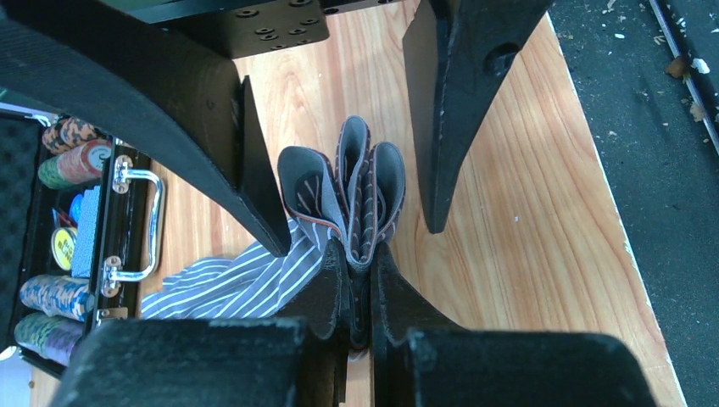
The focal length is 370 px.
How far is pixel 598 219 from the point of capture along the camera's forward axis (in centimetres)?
14.9

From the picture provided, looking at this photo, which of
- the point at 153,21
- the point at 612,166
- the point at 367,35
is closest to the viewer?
the point at 153,21

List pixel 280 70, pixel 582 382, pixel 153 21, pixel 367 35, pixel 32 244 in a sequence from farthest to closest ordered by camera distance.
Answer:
pixel 32 244 > pixel 280 70 > pixel 367 35 > pixel 153 21 > pixel 582 382

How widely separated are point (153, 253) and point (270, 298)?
0.186m

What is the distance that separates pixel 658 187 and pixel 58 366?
50.5 centimetres

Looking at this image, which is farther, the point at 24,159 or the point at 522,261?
the point at 24,159

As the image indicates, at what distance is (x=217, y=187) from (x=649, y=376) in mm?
165

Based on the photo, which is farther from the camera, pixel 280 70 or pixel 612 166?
pixel 280 70

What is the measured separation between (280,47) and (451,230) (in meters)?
0.114

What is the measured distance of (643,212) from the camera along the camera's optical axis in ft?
0.514

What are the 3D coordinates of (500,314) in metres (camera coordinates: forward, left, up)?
(0.166, -0.061, -0.049)

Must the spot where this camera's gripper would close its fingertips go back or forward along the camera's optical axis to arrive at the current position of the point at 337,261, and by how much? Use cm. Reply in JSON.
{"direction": "back", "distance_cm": 3.2}

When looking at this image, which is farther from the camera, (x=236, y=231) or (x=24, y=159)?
(x=24, y=159)

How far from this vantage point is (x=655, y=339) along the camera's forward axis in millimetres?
134

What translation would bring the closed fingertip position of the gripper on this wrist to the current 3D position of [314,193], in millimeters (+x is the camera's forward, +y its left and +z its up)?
(7, 21, 23)

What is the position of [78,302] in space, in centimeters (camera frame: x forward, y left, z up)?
(32.5, 25.8, -8.5)

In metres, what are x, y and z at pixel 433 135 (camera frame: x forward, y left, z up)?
(0.106, -0.020, 0.021)

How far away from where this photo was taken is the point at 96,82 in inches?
2.66

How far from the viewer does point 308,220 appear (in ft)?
0.491

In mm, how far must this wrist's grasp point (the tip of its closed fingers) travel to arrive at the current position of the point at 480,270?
62

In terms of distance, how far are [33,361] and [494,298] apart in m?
0.484

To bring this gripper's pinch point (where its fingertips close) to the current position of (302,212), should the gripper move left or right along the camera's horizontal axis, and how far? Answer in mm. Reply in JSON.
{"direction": "left", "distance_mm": 26}

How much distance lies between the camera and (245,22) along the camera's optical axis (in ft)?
0.339

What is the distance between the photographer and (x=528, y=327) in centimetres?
15.9

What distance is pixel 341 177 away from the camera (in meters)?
0.144

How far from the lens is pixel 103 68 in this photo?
0.212 ft

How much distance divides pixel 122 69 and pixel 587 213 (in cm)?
16.4
